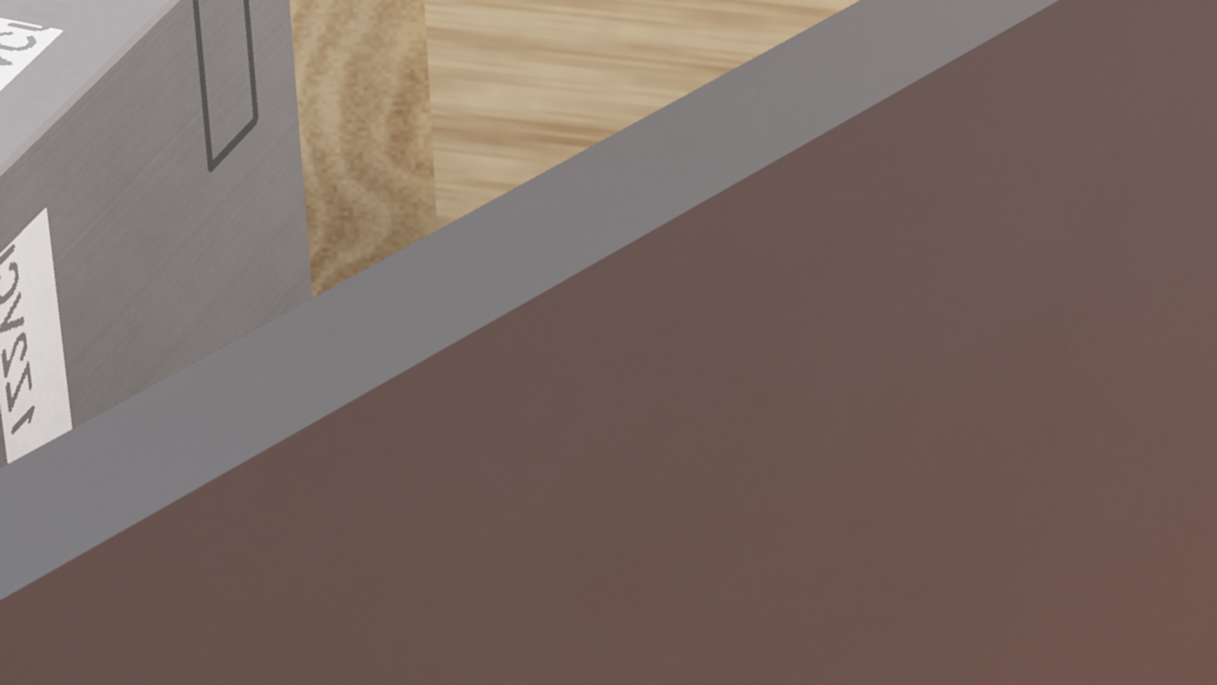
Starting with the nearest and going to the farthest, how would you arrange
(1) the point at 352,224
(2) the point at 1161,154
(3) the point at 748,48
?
(2) the point at 1161,154 → (3) the point at 748,48 → (1) the point at 352,224

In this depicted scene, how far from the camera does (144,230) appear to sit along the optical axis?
66.2cm

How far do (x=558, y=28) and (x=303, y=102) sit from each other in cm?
6.8

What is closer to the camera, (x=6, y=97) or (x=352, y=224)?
(x=6, y=97)

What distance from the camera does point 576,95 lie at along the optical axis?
0.95 m

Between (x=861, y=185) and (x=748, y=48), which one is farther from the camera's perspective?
(x=748, y=48)

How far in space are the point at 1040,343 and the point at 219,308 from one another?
14.7 cm

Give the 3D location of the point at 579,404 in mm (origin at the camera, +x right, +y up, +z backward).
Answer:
(-4, -8, -540)

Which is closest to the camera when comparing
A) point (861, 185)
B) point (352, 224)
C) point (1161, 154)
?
point (861, 185)

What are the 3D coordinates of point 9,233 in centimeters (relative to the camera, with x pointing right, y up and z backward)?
(-8.7, 1.6, -62.2)

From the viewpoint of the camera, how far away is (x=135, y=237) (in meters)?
0.66

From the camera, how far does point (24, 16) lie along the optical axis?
653 mm

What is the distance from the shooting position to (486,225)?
540mm

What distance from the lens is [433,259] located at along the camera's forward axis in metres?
0.53

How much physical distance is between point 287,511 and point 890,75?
0.365 ft

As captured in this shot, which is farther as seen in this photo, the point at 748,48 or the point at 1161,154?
the point at 748,48

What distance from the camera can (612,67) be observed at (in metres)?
0.94

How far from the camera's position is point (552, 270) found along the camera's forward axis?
0.53 meters

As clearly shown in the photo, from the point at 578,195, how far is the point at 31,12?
0.462ft

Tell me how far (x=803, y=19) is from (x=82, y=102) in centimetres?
31.3

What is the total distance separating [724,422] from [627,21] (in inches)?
14.85

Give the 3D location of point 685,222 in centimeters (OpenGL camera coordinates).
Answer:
(1.0, 1.5, -54.2)

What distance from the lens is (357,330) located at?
20.49 inches
